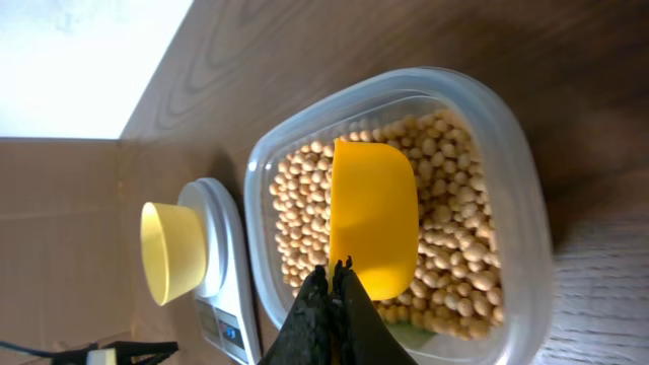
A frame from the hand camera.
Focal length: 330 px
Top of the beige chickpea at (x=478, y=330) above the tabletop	5 centimeters.
